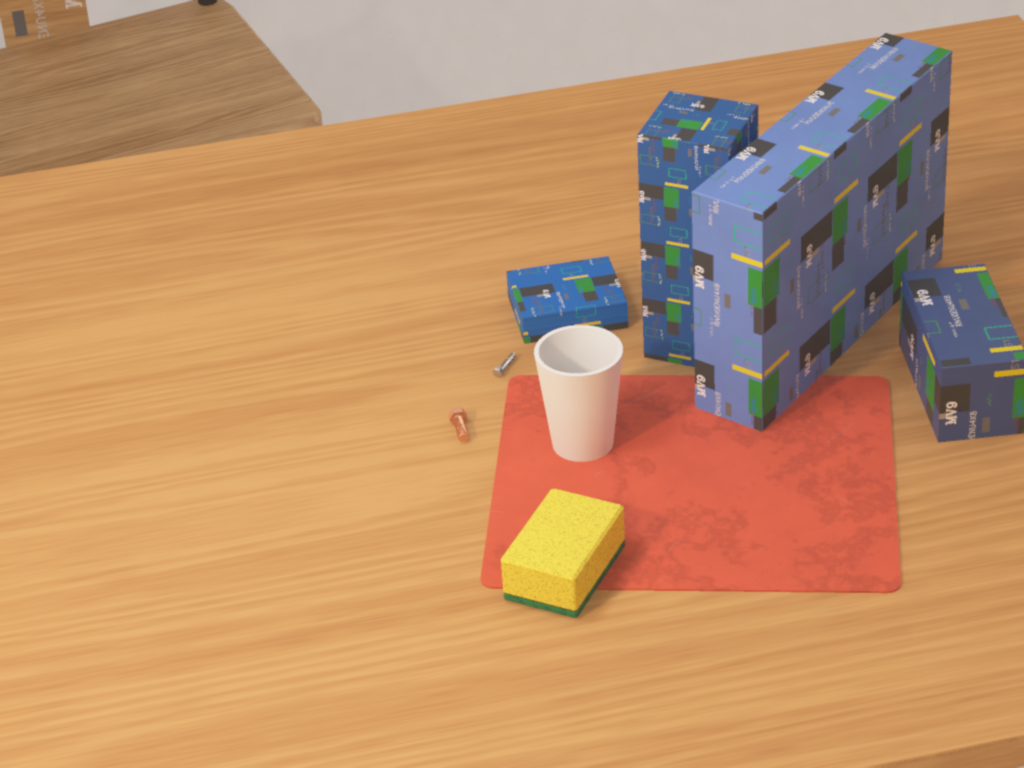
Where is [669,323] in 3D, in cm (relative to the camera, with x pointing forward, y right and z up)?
(202.3, 12.3, 4.7)

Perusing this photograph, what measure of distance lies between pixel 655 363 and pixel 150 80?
5.291 feet

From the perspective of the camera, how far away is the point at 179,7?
366.1 cm

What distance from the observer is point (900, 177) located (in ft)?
6.637

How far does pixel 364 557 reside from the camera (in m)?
1.868

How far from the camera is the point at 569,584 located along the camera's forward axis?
1.781 metres

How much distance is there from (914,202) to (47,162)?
1569mm

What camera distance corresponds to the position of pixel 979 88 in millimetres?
2372

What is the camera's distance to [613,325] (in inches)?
81.99

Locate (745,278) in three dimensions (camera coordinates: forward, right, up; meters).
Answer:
(1.890, 0.170, 0.077)

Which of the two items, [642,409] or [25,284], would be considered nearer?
[642,409]

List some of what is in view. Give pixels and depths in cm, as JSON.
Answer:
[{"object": "box", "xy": [962, 352], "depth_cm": 191.6}]

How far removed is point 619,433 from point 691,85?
1.784 ft

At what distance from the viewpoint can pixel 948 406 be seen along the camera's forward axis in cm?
192.3

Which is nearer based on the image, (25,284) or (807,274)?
(807,274)

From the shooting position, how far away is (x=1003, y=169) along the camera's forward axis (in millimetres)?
2255

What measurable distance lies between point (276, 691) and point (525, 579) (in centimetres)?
18.8

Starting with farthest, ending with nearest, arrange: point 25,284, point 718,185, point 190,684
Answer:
point 25,284, point 718,185, point 190,684
